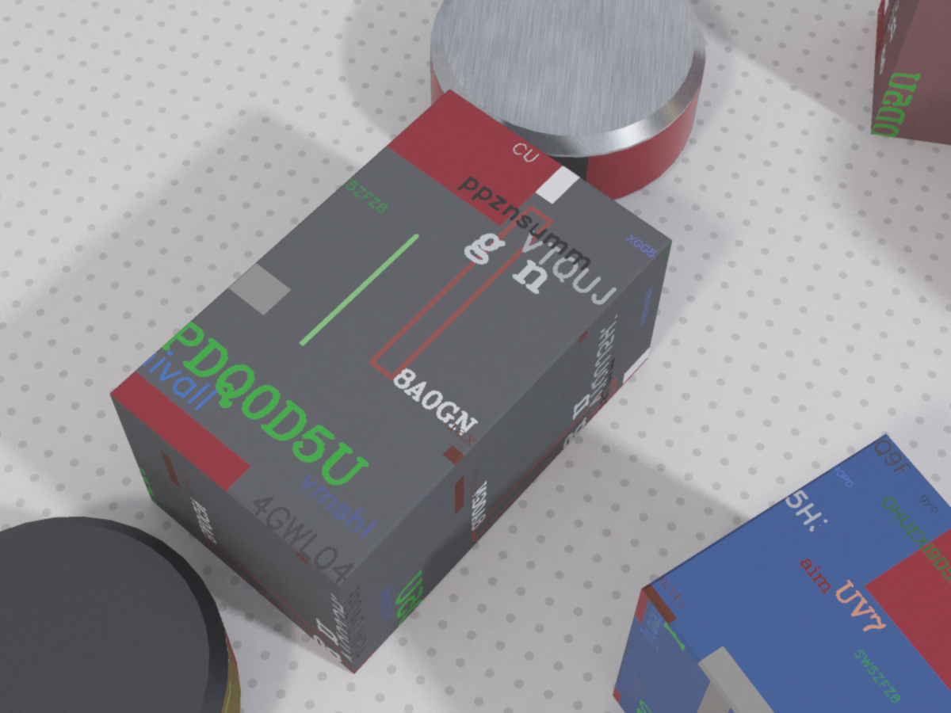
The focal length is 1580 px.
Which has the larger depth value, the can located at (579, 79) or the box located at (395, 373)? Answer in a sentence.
Comparing the can located at (579, 79) with the box located at (395, 373), the object at greater depth is the can.

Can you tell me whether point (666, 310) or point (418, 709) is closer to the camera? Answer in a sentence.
Between point (666, 310) and point (418, 709), the one that comes first in depth is point (418, 709).

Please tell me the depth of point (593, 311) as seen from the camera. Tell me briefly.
Measured from the camera, point (593, 311) is 15.8 in away.

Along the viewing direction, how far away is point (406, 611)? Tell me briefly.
The camera sees point (406, 611) at a depth of 16.6 in.

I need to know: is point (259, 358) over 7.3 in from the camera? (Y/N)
Y

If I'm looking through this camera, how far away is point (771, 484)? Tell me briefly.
Point (771, 484) sits 17.6 in from the camera.

